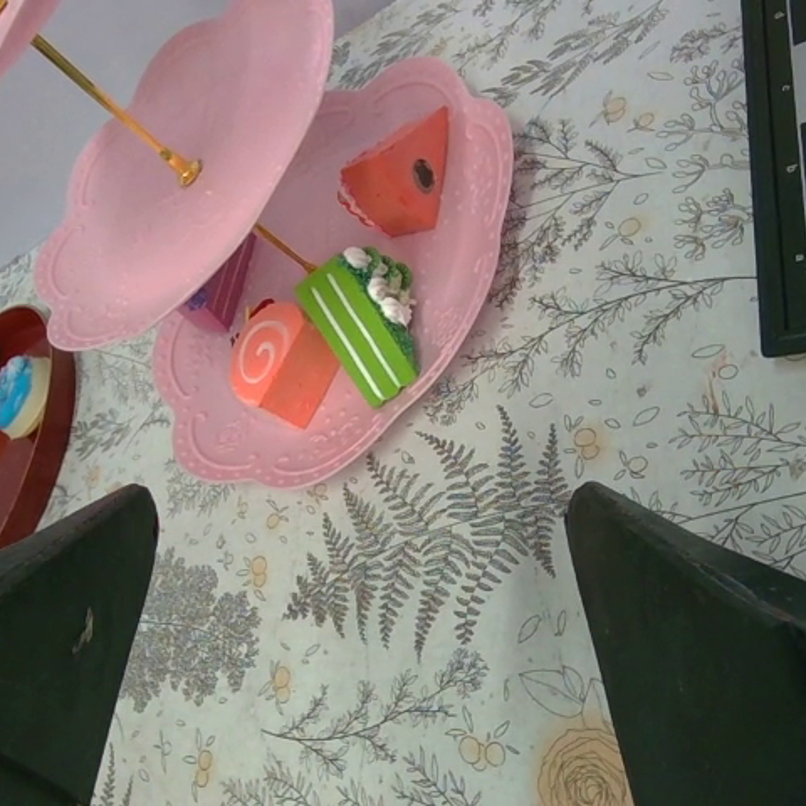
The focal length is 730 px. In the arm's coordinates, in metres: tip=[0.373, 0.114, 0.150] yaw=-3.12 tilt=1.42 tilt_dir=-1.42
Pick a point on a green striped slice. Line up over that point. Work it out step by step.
Green striped slice: pixel (334, 303)
Going straight down, the gripper lands at: (634, 620)
Offset right in the picture ≈ -0.099 m
Offset up in the picture ≈ 0.153 m
Picture right, in the arm's axes = (cos(yaw), sin(yaw)) = (cos(-3.12), sin(-3.12)) = (-1.000, -0.022)
Picture up, in the arm's axes = (-sin(yaw), cos(yaw)) = (0.022, -1.000)
Move = offset right * picture right + offset up * picture up = -0.099 * (-1.000, -0.022) + 0.153 * (0.022, -1.000) = (0.102, -0.151) m
New position = tip + move = (0.373, 0.114) + (0.102, -0.151) = (0.475, -0.037) m
Length of the move = sqrt(0.102^2 + (-0.151)^2) = 0.182 m
Lined up before moving (within 0.02 m)? 0.182 >= 0.02, so no
